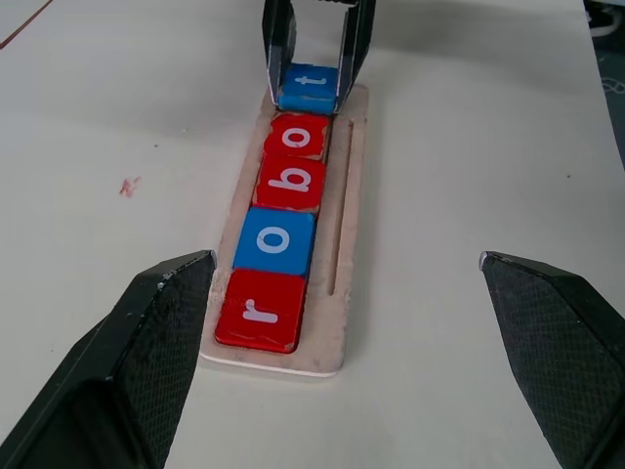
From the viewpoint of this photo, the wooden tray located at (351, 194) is 18.4 cm away.
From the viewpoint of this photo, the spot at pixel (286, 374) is 14.6 cm away.
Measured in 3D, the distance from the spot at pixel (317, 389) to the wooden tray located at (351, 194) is 8.8 cm.
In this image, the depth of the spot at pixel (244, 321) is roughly 14.5 cm.
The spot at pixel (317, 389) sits 14.4 cm from the camera.
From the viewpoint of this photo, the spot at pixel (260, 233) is 16.5 cm away.
